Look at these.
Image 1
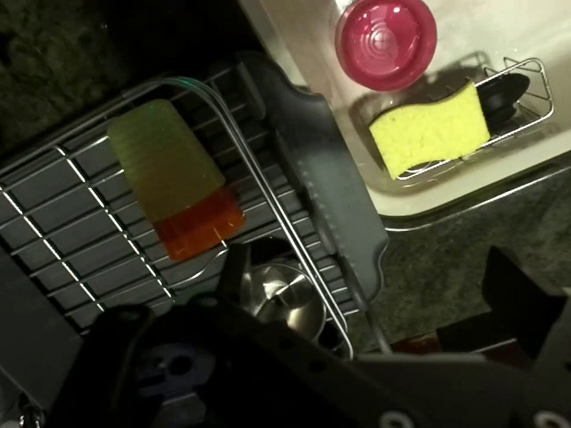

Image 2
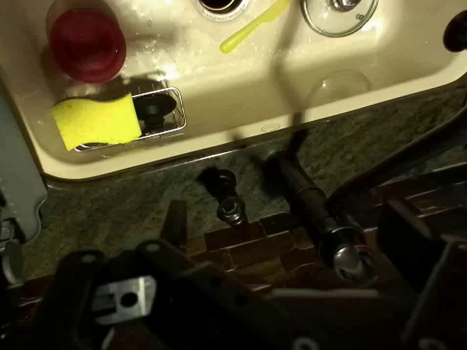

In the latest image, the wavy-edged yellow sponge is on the left.
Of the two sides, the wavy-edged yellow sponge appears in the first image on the right.
